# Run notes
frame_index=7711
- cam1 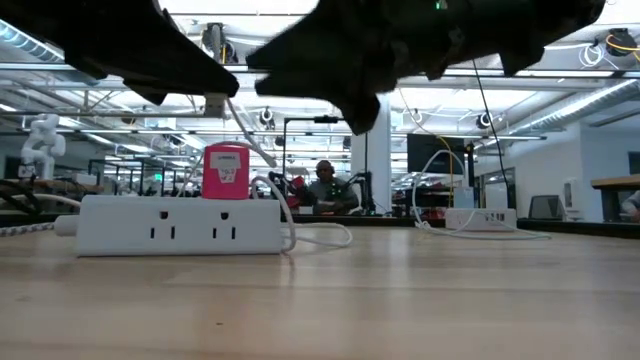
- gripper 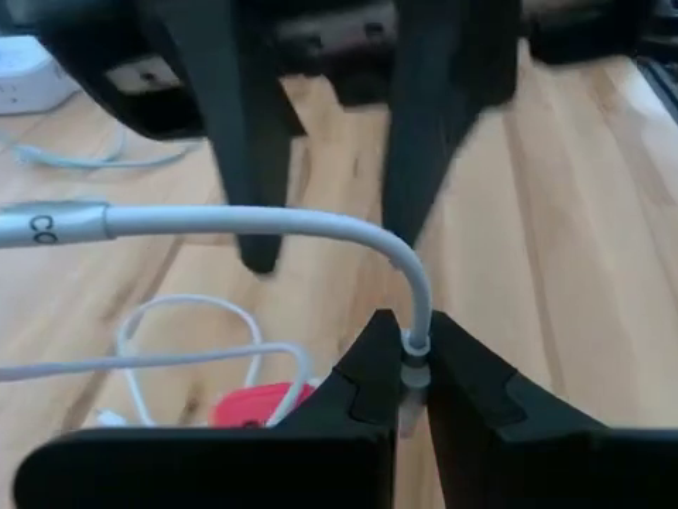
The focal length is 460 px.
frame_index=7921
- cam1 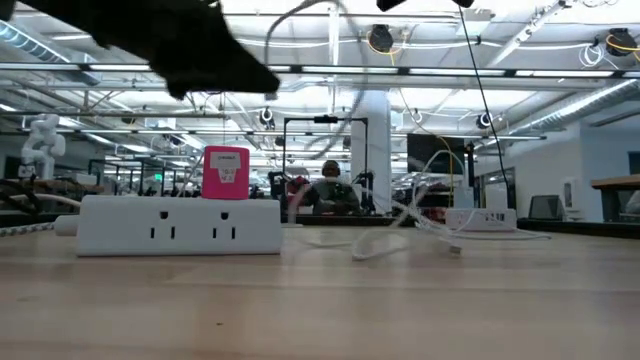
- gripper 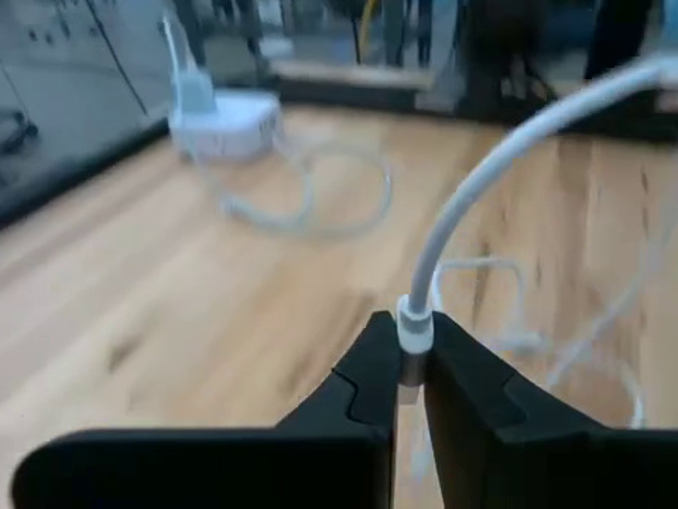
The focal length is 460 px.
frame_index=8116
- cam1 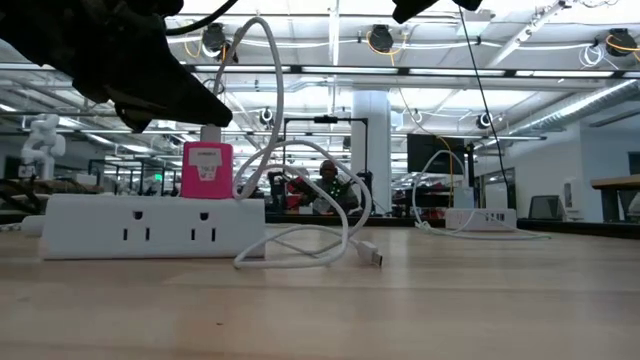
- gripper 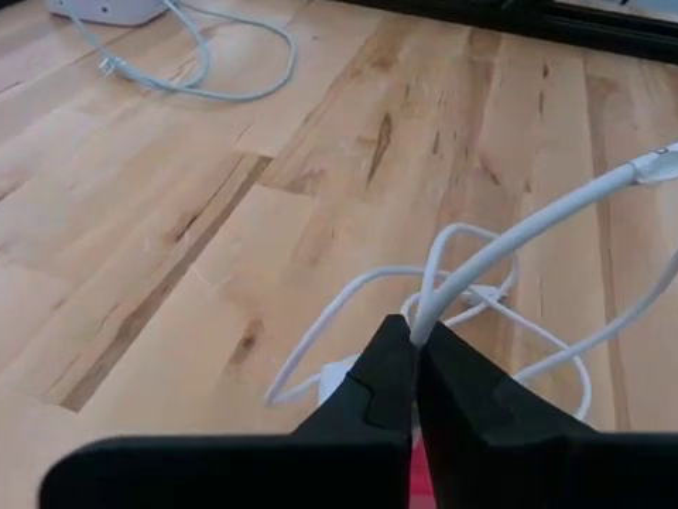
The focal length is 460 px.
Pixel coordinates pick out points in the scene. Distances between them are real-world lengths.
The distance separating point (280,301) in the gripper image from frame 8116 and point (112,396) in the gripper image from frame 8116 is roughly 81 mm.
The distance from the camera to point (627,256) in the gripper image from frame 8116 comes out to 250 mm.
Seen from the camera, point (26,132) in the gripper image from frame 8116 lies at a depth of 310 mm.
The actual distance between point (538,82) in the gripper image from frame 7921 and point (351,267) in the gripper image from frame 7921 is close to 372 mm.
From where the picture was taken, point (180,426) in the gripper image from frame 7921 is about 259 mm away.
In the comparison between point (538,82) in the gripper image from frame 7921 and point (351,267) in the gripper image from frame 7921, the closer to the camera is point (351,267) in the gripper image from frame 7921.
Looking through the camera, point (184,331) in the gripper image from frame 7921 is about 319 mm away.
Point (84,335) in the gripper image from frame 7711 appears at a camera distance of 263 mm.
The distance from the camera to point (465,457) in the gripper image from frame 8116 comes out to 62 mm.
